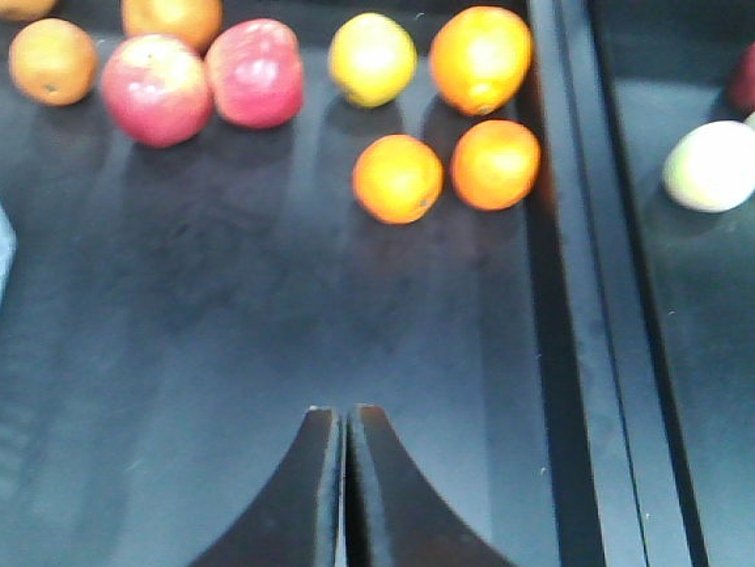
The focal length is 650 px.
Does hugging the right side of the frame give more or less clearance from the orange @ 495,160 than hugging the left side? Return JSON.
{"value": "less"}

If this photo were flipped left-to-right, on which side would the orange @ 495,160 appear, left or right? Return JSON.
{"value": "left"}

